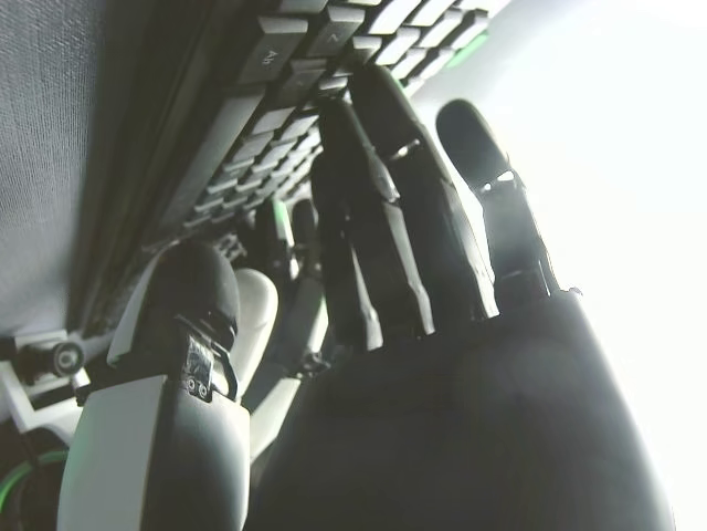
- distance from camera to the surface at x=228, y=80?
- Around 0.093 m
